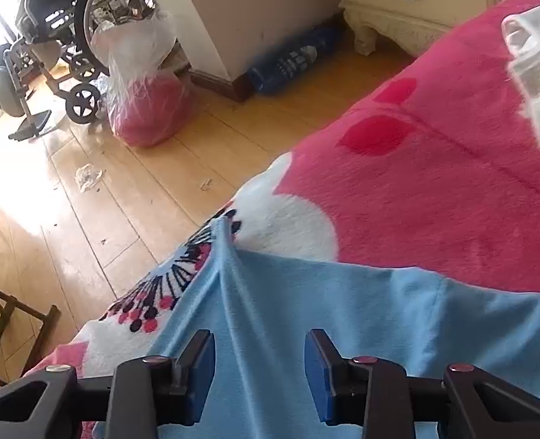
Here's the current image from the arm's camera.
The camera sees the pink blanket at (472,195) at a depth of 25.1 cm.
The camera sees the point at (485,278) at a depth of 21.6 cm.
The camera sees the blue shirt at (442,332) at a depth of 19.4 cm.
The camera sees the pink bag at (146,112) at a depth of 127.6 cm.
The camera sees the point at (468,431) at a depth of 6.4 cm.
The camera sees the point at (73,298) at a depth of 104.5 cm.
